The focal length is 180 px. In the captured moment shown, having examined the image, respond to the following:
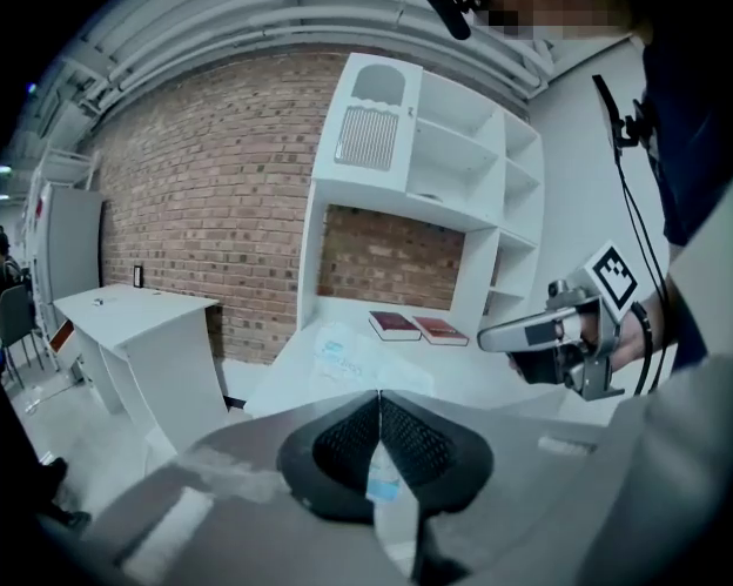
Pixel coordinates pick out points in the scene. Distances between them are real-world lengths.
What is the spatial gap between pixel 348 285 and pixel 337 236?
0.793ft

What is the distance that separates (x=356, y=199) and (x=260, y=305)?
2.268 feet

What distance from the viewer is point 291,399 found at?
0.291 m

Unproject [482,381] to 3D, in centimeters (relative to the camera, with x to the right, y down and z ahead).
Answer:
(33.7, 25.7, 42.7)

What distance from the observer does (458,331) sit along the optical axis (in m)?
0.763

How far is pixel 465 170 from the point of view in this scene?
0.695 metres

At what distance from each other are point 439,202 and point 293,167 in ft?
2.278

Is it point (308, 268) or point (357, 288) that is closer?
point (308, 268)

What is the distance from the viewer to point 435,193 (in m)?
0.735

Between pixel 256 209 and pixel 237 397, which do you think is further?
pixel 237 397

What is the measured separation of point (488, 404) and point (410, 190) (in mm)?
842

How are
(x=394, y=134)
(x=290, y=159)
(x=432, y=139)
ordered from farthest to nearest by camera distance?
1. (x=290, y=159)
2. (x=432, y=139)
3. (x=394, y=134)

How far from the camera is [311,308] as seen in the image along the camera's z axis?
738 millimetres

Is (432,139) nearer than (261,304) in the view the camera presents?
Yes

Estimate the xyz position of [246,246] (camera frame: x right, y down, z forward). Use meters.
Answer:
(-0.594, -0.235, 0.773)

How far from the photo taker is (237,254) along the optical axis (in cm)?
77.5

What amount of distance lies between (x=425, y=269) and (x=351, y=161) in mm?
605

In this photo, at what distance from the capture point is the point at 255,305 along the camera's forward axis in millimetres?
834

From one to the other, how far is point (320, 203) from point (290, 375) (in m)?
0.559

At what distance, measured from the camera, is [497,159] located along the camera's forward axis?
52.3cm

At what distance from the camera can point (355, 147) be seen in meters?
0.473

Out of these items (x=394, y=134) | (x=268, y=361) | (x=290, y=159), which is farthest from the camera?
(x=268, y=361)

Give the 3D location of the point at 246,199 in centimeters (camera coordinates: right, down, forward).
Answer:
(-59.4, -46.6, 72.8)
